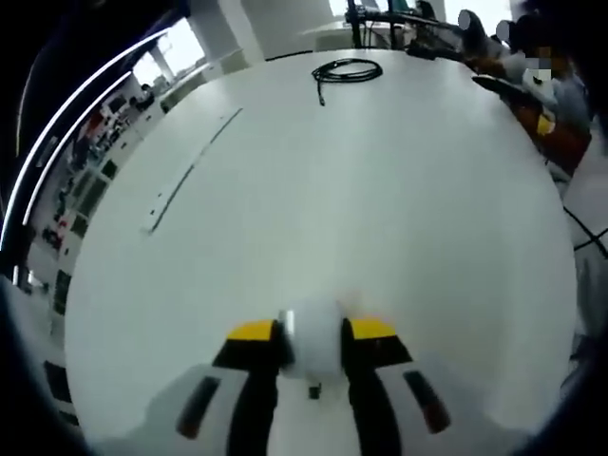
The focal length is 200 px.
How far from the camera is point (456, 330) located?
0.103 metres

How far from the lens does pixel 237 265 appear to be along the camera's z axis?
6.86 inches

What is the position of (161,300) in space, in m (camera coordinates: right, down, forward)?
(-0.172, 0.085, 0.175)

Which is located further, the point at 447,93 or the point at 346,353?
the point at 447,93

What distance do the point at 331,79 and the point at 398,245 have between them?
0.372 metres

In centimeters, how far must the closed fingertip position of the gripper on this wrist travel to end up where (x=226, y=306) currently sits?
7.9

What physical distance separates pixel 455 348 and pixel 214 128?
48.7 cm

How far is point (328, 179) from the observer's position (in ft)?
0.649

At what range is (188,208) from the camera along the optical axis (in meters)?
0.235

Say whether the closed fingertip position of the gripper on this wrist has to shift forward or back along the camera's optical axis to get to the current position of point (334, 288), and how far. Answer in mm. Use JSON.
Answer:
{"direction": "forward", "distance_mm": 20}

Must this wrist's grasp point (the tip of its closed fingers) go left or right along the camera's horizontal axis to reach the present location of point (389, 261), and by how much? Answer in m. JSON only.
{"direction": "right", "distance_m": 0.065}

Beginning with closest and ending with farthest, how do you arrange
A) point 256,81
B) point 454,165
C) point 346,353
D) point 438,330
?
1. point 346,353
2. point 438,330
3. point 454,165
4. point 256,81

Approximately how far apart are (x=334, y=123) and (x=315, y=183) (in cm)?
11.2

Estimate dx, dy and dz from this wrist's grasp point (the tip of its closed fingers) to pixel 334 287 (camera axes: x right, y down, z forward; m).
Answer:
(0.023, -0.006, 0.021)

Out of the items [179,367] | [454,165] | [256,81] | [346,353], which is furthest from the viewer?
[256,81]

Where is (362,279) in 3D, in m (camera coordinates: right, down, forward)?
(0.041, 0.039, 0.143)

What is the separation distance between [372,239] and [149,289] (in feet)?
0.880

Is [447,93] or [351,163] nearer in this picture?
[351,163]

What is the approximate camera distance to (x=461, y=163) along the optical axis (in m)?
0.168

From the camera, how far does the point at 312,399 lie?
4.07 inches

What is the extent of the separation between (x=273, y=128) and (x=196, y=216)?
17.0 centimetres

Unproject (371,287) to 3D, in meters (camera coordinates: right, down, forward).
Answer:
(0.048, 0.044, 0.138)

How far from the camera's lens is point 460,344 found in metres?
0.096

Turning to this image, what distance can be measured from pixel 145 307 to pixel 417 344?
29.3 centimetres

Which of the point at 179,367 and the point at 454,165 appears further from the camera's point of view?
the point at 454,165

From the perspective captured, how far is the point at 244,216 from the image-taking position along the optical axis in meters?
0.201

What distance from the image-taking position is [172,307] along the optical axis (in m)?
0.168
